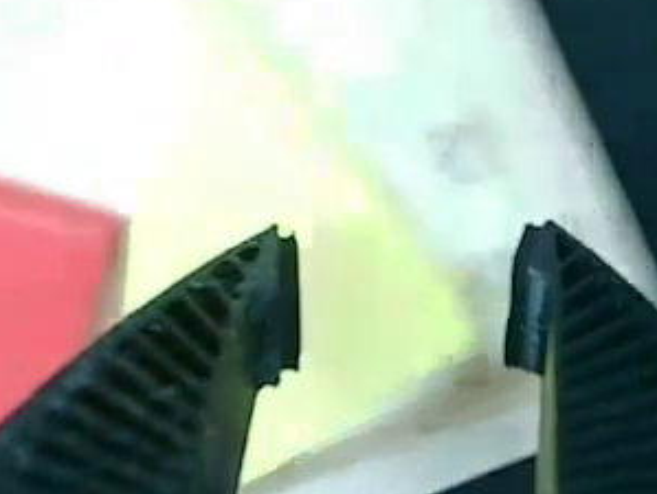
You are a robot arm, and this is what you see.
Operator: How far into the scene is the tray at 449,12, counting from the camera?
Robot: 0.131 meters
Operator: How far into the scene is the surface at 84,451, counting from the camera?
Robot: 0.095 meters
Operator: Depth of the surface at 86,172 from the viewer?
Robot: 0.140 meters
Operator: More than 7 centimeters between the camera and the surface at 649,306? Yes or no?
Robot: Yes
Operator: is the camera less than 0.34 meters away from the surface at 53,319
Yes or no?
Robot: Yes
